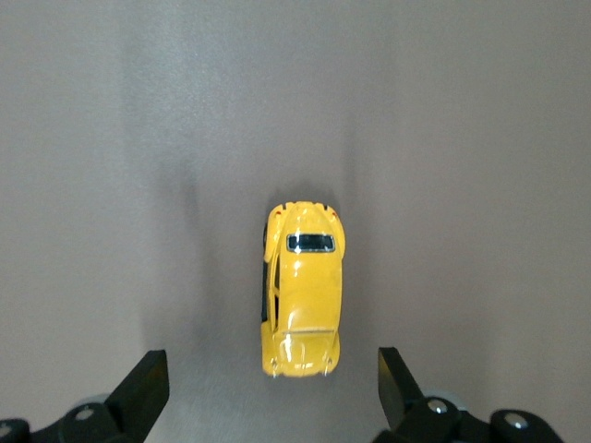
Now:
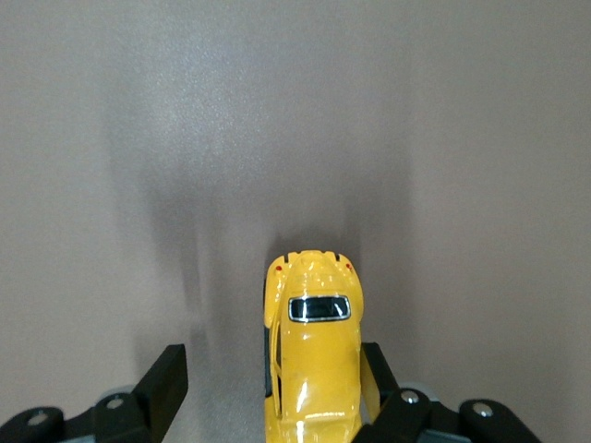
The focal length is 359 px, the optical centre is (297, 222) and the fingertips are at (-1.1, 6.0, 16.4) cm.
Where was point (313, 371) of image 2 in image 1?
[303, 291]
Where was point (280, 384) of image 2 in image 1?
[277, 302]
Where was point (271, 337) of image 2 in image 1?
[270, 268]
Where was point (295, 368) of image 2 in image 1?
[290, 288]
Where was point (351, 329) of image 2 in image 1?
[334, 260]
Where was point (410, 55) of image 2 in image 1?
[390, 46]
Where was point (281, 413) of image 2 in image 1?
[276, 327]
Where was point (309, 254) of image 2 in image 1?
[303, 203]
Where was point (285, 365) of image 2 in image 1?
[282, 285]
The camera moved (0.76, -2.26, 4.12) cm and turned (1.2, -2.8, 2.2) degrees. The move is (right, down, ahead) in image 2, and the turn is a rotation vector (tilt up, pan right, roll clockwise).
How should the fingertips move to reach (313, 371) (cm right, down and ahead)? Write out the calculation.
Match in image 1: (303, 291)
Lens distortion: small
Corrected for the turn = (303, 291) rotated by (-1.2, 2.8, -2.2) degrees = (323, 298)
Shift in y = 298 - 371 = -73 px
Pixels from centre = 298 - 222 = 76 px
Depth = (focal length · move down - pixels from centre · move ahead) / shift = (359 · (-2.26) - 76 · 4.12) / (-73) = (-811.34 - 313.12) / (-73) = -1124.46 / (-73) = 15.4 cm
Right of the camera = (x - centre x) · depth / focal length = (313 - 297) · 15.4 / 359 = 0.7 cm
Down from the camera = (y - centre y) · depth / focal length = (371 - 222) · 15.4 / 359 = 6.4 cm
Offset = (right, down, depth) - fingertips = (0.7, 6.4, 15.4) - (-1.1, 6.0, 16.4) = (1.8, 0.4, -1.0) cm
Between the fingers? yes
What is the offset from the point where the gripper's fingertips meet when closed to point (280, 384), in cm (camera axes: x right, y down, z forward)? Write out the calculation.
Match in image 1: (277, 302)
Lens distortion: small
Corrected for the turn = (277, 302) rotated by (-1.2, 2.8, -2.2) degrees = (298, 310)
Shift in y = 310 - 384 = -74 px
Pixels from centre = 310 - 222 = 88 px
Depth = (focal length · move down - pixels from centre · move ahead) / shift = (359 · (-2.26) - 88 · 4.12) / (-74) = (-811.34 - 362.56) / (-74) = -1173.9 / (-74) = 15.9 cm
Right of the camera = (x - centre x) · depth / focal length = (280 - 297) · 15.9 / 359 = -0.8 cm
Down from the camera = (y - centre y) · depth / focal length = (384 - 222) · 15.9 / 359 = 7.2 cm
Offset = (right, down, depth) - fingertips = (-0.8, 7.2, 15.9) - (-1.1, 6.0, 16.4) = (0.3, 1.2, -0.5) cm
Between the fingers? maybe
